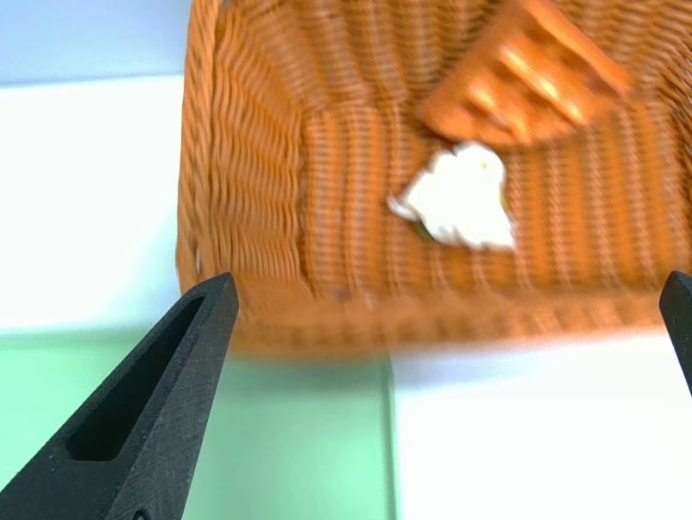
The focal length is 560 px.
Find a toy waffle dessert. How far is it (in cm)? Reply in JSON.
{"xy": [534, 83], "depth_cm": 30.6}
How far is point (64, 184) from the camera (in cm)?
34.4
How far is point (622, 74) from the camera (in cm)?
31.5
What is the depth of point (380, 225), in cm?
32.7
